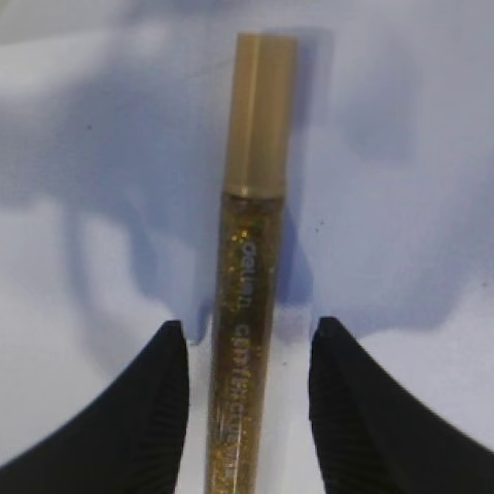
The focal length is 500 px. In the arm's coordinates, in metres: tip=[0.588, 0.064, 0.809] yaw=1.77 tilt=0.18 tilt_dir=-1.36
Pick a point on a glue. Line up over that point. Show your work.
Glue: pixel (250, 258)
Where the gripper would land: (245, 333)
Offset right in the picture ≈ 0.001 m
Offset up in the picture ≈ 0.020 m
Picture right, in the arm's axes = (cos(yaw), sin(yaw)) = (cos(1.77), sin(1.77)) = (-0.198, 0.980)
Picture up, in the arm's axes = (-sin(yaw), cos(yaw)) = (-0.980, -0.198)
Move = offset right × picture right + offset up × picture up = 0.001 × (-0.198, 0.980) + 0.020 × (-0.980, -0.198) = (-0.020, -0.003) m
New position = tip + move = (0.588, 0.064) + (-0.020, -0.003) = (0.568, 0.061) m
Distance to move = √((-0.020)² + (-0.003)²) = 0.02022 m
Already lined up (within 0.02 m)? 0.02022 ≥ 0.02, so no
